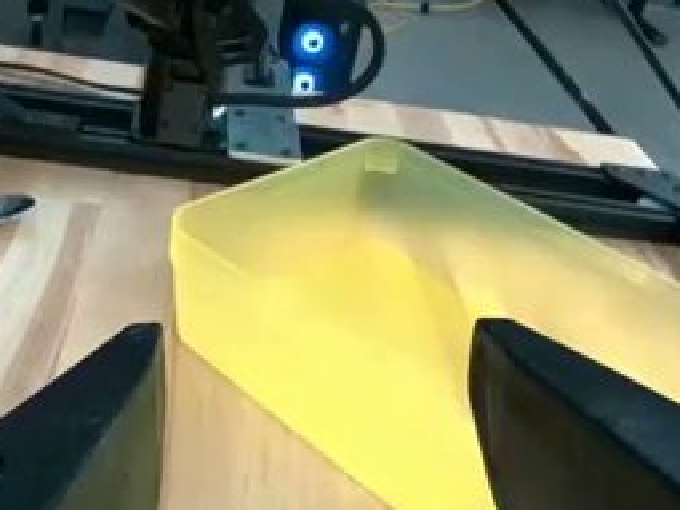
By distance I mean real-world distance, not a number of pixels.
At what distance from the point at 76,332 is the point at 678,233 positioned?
0.420 meters

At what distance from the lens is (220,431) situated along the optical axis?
0.392 meters

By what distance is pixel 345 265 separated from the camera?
1.732 ft

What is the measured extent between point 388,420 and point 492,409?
0.259 m

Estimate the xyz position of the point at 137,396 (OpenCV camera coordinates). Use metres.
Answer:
(-0.020, 0.014, 0.085)

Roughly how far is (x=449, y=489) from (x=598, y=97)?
3419 mm

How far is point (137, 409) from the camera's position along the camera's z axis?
0.086 meters

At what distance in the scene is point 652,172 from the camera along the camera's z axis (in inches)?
27.18

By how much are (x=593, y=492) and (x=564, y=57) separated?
4.061 meters

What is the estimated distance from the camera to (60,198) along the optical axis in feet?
1.719

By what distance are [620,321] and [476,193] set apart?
104 mm

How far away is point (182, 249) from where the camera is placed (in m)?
0.405

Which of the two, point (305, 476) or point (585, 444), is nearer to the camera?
point (585, 444)

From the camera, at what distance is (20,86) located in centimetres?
59.0

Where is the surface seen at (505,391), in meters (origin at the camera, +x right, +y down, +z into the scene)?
(0.018, 0.015, 0.098)

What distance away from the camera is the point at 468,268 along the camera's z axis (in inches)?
20.73

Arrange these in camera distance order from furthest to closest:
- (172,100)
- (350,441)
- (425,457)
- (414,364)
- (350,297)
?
(172,100)
(350,297)
(414,364)
(350,441)
(425,457)

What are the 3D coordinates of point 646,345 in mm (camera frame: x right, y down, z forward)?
(157, 46, 470)

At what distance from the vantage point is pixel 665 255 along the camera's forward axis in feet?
2.038

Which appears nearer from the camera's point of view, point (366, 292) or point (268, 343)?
point (268, 343)

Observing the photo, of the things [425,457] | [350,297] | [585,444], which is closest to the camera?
[585,444]

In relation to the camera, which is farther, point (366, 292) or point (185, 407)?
point (366, 292)

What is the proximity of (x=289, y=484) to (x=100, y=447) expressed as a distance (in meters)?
0.313
